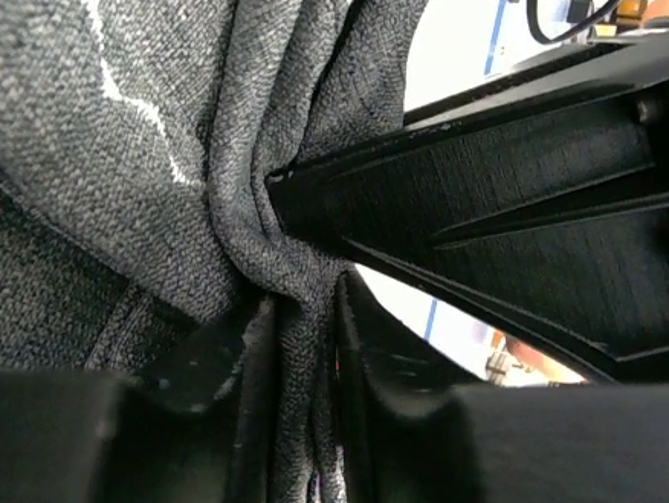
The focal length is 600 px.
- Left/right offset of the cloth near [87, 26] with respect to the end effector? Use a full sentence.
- To line the gripper up with the cloth near [87, 26], it needs to move 0.026 m to the left.
